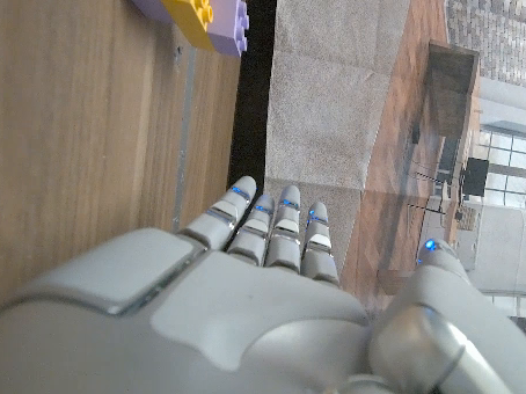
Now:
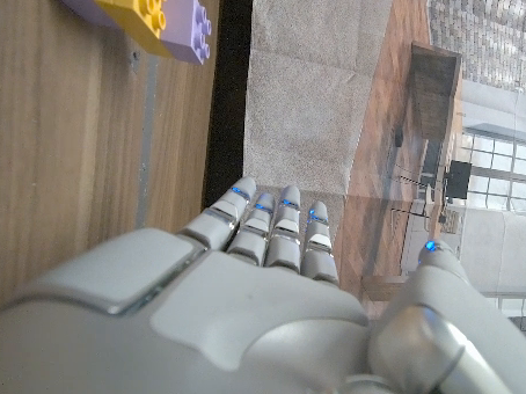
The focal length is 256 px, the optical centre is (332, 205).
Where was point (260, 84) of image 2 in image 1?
[281, 82]
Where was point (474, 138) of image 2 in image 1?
[492, 135]
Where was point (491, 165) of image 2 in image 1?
[510, 162]
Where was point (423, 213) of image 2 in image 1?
[439, 210]
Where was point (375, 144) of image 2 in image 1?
[392, 140]
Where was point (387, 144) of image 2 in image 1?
[404, 140]
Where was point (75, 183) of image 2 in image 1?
[132, 160]
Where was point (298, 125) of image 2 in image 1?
[317, 122]
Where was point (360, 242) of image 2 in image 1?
[377, 237]
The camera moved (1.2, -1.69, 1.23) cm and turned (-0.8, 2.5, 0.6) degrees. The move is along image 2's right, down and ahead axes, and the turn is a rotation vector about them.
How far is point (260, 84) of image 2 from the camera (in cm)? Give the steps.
In image 1: (281, 82)
Lens distortion: small, but non-square pixels can throw off triangulation
Depth by eye ≈ 46.2 cm
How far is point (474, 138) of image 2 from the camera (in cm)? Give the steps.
In image 1: (492, 135)
Lens distortion: small, but non-square pixels can throw off triangulation
Depth by eye ≈ 57.9 cm
